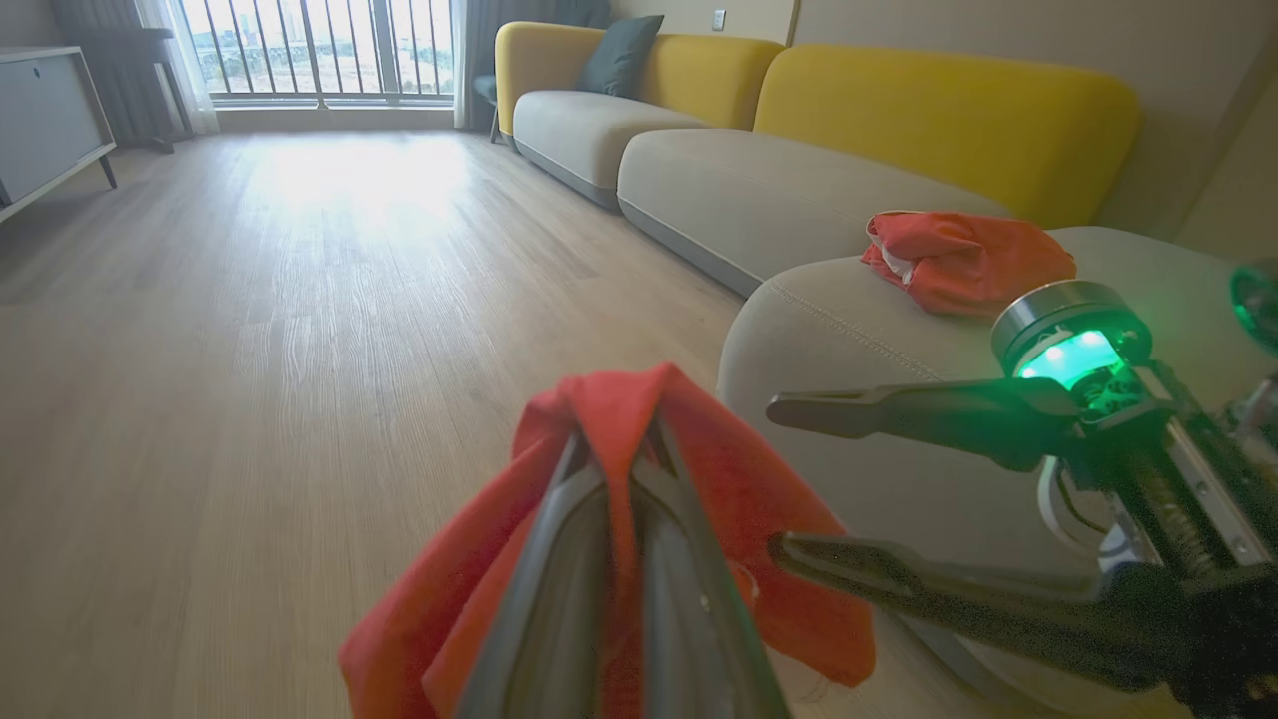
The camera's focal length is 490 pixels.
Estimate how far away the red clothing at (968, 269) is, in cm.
55.0
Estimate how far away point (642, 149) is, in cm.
164.8
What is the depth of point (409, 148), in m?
2.741
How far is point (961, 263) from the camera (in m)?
0.527
